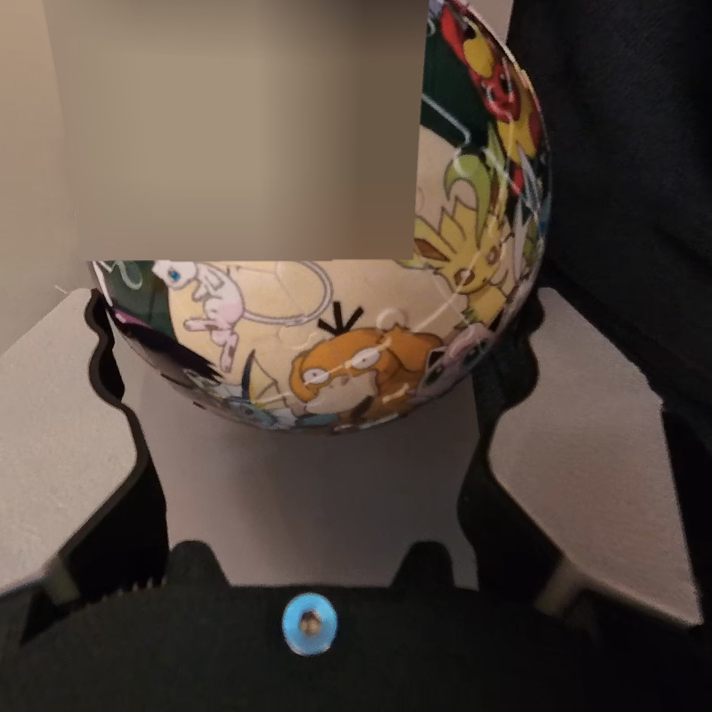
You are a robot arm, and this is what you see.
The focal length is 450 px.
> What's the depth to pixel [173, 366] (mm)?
About 95mm
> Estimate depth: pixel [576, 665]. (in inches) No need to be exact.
About 2in
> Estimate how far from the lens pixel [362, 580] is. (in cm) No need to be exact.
About 21cm
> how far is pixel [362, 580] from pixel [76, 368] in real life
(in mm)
About 172mm
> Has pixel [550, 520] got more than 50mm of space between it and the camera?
Yes
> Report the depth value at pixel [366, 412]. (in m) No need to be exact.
About 0.10m
